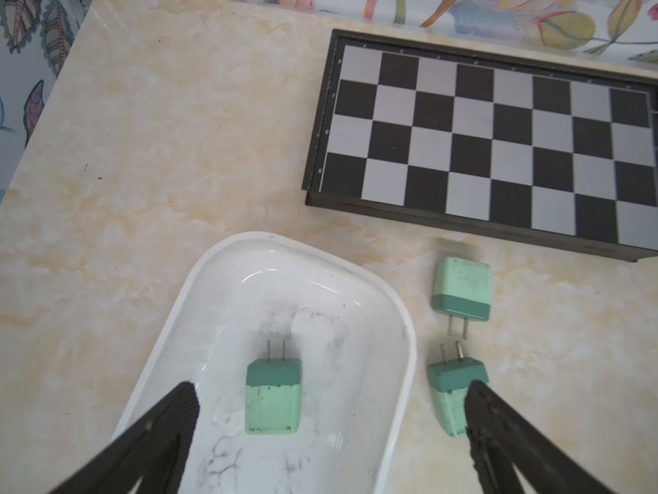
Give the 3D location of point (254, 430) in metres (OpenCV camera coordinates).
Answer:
(-0.054, 0.125, 0.204)

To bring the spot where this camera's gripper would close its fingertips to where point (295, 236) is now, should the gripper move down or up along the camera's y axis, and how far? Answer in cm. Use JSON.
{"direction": "up", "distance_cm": 5.9}

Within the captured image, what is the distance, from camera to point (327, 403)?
0.230m

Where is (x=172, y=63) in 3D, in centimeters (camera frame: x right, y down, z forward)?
(-17.1, -18.8, 30.2)

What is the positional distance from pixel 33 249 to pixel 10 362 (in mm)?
92

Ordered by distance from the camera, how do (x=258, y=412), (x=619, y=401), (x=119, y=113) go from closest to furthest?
1. (x=258, y=412)
2. (x=619, y=401)
3. (x=119, y=113)

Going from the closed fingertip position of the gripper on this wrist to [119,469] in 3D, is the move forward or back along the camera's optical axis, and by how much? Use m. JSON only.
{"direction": "back", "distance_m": 0.032}

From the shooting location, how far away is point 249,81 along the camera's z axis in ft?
0.971

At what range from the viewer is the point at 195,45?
12.06 inches

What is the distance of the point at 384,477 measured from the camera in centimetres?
18.0

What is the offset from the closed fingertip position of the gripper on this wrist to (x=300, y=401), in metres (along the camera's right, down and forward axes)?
(-0.024, 0.061, 0.115)

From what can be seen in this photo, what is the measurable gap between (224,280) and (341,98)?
7.24 inches

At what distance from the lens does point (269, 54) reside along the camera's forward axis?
0.994ft

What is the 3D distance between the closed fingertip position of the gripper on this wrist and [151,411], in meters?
0.055

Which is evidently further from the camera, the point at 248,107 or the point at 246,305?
the point at 248,107

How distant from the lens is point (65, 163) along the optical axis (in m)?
0.279

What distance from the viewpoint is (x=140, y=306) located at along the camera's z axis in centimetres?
25.0

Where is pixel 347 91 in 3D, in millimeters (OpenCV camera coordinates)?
(17, -133, 250)

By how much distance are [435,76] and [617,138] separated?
0.167m

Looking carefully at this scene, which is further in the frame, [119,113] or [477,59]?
[119,113]

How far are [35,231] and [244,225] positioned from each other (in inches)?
7.77

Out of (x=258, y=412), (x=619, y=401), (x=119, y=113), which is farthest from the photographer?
(x=119, y=113)

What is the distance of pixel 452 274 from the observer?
8.95 inches

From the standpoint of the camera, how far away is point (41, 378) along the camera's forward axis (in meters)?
0.239

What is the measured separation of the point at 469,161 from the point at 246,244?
19.5cm

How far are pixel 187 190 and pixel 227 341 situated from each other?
14.1 cm

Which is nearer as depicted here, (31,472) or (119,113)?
(31,472)
